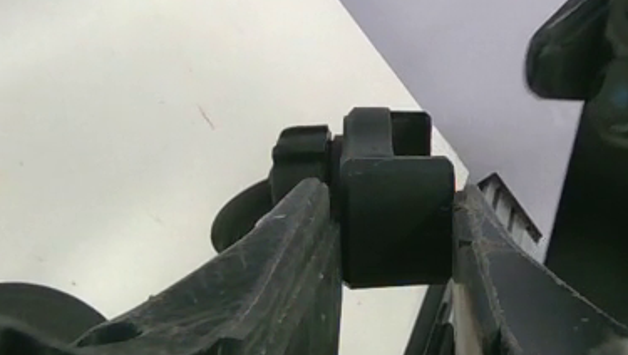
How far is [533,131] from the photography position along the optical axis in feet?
2.496

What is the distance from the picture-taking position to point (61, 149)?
38.4cm

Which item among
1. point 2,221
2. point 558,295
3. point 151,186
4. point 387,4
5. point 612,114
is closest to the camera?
point 558,295

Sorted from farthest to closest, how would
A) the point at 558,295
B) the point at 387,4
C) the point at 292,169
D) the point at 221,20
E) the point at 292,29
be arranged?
the point at 387,4, the point at 292,29, the point at 221,20, the point at 292,169, the point at 558,295

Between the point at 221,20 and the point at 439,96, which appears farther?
the point at 439,96

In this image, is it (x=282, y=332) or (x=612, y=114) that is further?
(x=612, y=114)

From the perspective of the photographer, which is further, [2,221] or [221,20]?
[221,20]

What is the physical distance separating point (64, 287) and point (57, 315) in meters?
0.026

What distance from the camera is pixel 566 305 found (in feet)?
0.272

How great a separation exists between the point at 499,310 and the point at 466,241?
0.028 metres

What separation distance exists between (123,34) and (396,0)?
36.6 cm

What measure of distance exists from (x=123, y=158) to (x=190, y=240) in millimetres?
58

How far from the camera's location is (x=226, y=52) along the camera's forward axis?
0.535 m

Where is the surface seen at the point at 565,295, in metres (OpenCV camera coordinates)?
(0.030, 0.014, 0.086)

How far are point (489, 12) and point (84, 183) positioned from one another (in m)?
0.480

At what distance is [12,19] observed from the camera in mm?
401

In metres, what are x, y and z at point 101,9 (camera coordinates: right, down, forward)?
(-0.127, -0.103, 0.457)

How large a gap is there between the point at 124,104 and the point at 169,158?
0.130 ft

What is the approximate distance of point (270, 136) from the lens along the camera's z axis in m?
0.526

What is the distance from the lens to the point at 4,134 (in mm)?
363

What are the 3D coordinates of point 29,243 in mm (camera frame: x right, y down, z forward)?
(-124, 28, 346)

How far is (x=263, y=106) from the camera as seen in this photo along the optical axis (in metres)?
0.536

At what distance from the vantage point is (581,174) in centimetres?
14.4
